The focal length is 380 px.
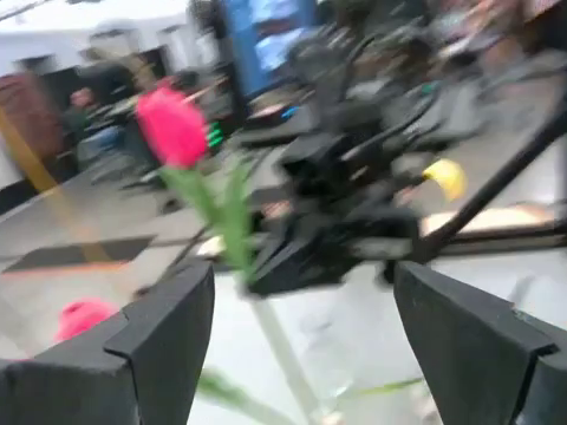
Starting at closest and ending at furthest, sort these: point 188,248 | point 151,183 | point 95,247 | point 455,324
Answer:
point 455,324 < point 188,248 < point 95,247 < point 151,183

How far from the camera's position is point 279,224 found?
0.325 m

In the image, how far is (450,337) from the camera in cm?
8.5

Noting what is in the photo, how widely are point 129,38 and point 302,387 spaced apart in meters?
5.530

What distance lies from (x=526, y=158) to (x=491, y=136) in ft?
11.123

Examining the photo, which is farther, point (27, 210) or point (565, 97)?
point (27, 210)

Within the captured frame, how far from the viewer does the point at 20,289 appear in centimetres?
308.4

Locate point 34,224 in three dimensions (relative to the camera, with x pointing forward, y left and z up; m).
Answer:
(4.611, 3.076, -0.154)

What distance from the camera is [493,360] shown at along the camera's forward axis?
0.071 meters

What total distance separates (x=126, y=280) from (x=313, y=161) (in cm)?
283.4

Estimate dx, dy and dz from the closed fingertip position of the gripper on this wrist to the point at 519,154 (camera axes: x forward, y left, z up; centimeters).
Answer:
(48.1, -35.2, 10.9)

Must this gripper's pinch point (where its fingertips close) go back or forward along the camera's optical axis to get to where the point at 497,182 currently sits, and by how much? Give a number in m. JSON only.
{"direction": "forward", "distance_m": 0.500}

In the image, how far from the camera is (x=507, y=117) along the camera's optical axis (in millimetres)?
3616

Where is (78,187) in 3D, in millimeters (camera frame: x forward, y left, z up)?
(5678, 3101, 383)

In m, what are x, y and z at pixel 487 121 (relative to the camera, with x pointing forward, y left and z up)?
(3.758, -1.977, 0.889)

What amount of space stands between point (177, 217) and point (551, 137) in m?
3.418

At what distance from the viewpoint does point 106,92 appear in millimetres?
4185

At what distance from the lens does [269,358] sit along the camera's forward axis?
1.877ft

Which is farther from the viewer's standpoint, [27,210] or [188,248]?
[27,210]

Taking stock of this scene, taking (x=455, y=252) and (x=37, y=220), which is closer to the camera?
(x=455, y=252)

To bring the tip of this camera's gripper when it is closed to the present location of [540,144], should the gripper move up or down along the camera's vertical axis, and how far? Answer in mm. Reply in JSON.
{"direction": "up", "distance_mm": 121}

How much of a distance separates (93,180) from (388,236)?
6282 millimetres

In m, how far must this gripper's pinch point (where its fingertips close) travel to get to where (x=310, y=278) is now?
0.187

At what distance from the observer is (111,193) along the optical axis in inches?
197.37

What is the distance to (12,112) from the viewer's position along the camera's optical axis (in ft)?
15.965

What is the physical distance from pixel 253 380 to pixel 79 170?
593.8cm

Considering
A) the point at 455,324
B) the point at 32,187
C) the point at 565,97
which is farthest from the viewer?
the point at 32,187
